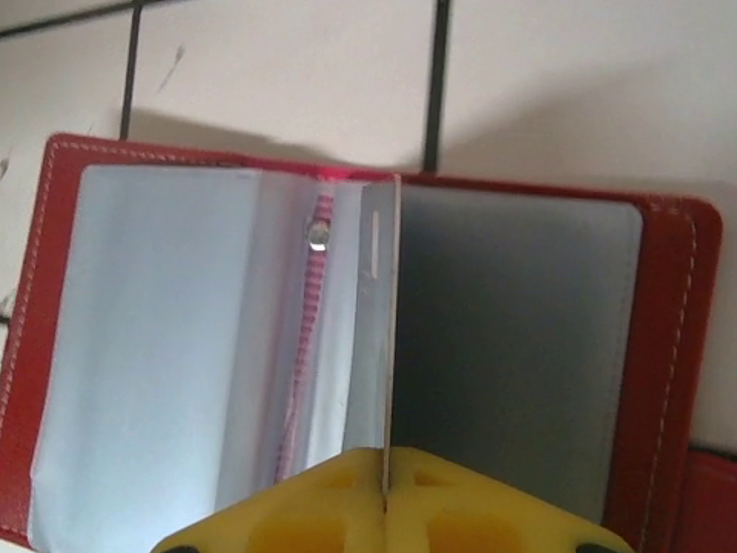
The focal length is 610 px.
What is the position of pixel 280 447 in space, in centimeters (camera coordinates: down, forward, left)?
(3.7, 13.4, 1.9)

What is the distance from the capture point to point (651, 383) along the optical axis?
10.0cm

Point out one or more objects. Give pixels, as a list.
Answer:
- credit cards (389, 315)

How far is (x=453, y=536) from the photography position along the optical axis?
72 mm

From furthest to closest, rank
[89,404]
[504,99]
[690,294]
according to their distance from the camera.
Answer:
[89,404] > [504,99] > [690,294]

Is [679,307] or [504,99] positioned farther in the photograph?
[504,99]

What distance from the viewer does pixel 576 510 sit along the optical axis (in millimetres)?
104

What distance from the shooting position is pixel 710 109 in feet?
0.333

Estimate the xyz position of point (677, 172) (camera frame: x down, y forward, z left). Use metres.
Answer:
(-0.018, 0.104, -0.054)

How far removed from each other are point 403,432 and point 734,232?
6.8 cm

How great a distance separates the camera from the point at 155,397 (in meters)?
0.135

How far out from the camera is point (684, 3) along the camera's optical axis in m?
0.104

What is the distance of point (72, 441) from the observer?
0.472 ft

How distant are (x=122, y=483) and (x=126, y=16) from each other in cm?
13.3

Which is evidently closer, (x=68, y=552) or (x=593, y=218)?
(x=593, y=218)

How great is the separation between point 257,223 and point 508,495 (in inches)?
3.10

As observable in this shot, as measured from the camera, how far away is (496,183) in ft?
0.385
